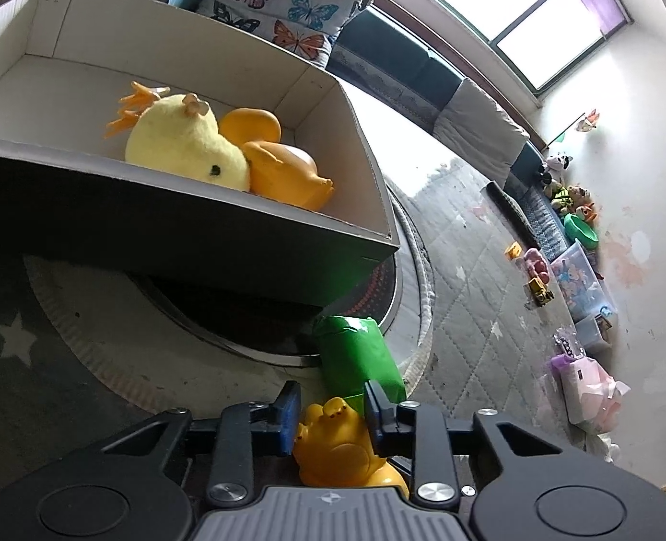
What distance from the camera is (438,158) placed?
54.4 centimetres

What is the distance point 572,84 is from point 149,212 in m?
3.301

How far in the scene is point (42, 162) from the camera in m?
0.087

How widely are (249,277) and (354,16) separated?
1678 millimetres

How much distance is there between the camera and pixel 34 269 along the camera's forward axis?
0.127 meters

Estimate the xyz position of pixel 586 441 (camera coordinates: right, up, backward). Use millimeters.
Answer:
(364, -233, -369)

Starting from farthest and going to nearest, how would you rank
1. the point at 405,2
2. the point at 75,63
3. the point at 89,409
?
1. the point at 405,2
2. the point at 75,63
3. the point at 89,409

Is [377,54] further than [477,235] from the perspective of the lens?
Yes

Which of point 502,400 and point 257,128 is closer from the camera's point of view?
point 257,128

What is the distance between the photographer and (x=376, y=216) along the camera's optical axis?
0.200m

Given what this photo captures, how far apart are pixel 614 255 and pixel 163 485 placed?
2441 millimetres

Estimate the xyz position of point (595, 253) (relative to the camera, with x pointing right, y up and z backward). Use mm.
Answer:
(1673, 151, -1830)

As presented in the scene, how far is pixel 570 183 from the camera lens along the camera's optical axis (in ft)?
6.864

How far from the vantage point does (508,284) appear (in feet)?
1.431

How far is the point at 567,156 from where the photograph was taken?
2101mm

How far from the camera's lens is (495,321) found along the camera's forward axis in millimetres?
359

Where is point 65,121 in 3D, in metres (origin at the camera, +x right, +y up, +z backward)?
(-0.175, 0.104, -0.172)

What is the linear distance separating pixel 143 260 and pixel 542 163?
8.575 ft

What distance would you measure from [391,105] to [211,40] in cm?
170.7

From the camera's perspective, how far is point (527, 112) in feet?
8.065

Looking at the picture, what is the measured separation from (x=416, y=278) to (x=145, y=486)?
0.931 ft

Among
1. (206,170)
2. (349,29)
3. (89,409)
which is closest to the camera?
(89,409)

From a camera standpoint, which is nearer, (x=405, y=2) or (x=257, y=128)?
(x=257, y=128)
